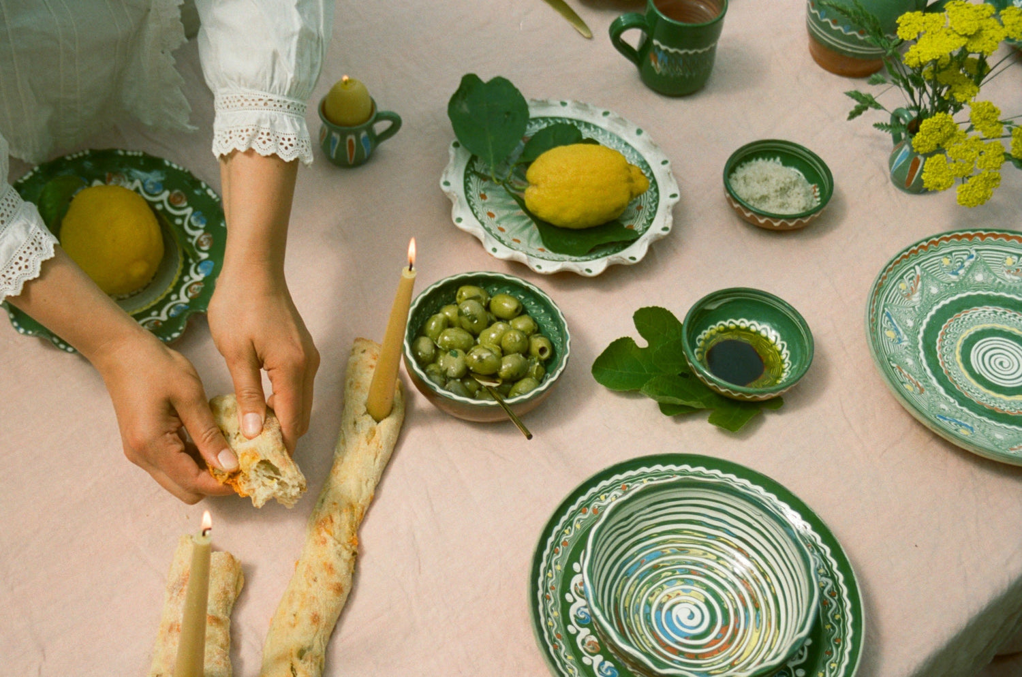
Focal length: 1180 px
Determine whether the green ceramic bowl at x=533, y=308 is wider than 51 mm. yes
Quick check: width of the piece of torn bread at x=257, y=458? ~51 mm
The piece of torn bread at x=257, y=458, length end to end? ~90 mm
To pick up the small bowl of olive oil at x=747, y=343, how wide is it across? ~103 mm
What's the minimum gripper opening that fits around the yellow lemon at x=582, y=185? ~68 mm
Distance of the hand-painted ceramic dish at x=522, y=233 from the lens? ~977 mm
